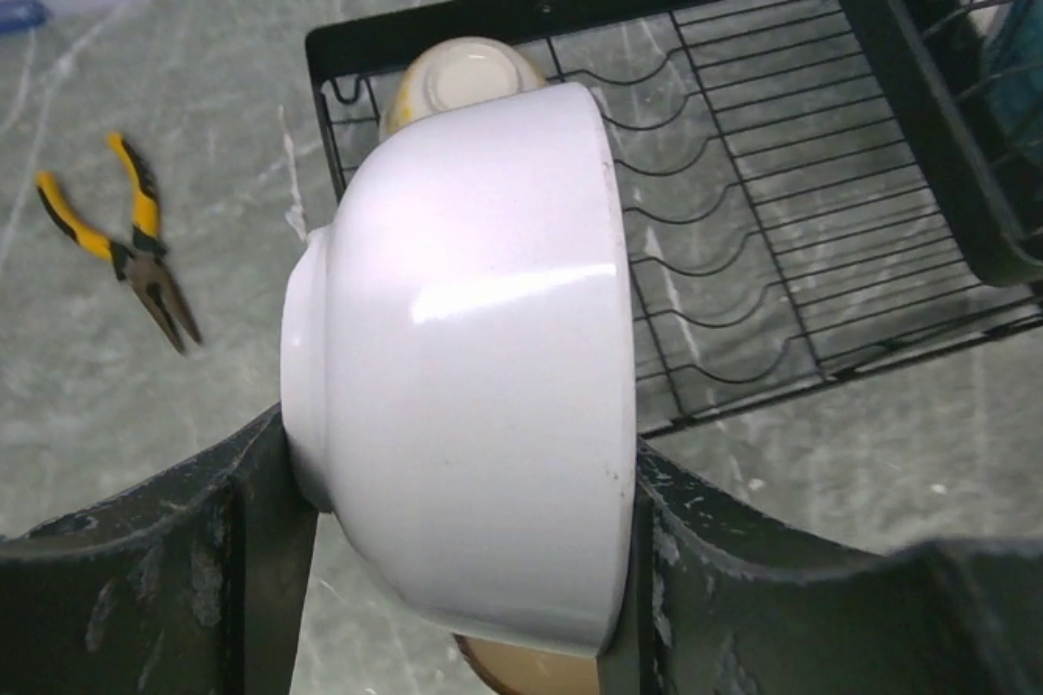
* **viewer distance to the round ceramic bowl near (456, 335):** 89 millimetres
